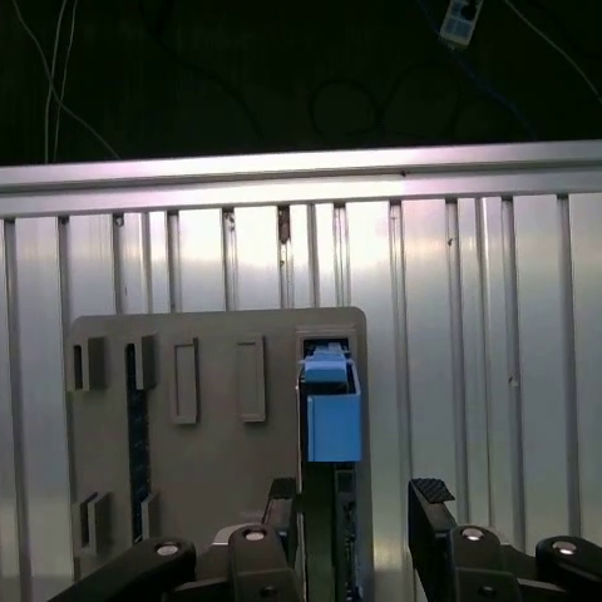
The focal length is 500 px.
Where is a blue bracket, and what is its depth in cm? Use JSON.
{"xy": [329, 370], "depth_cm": 19.2}
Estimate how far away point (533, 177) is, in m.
0.35
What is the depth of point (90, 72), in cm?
120.4
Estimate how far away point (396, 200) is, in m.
0.35
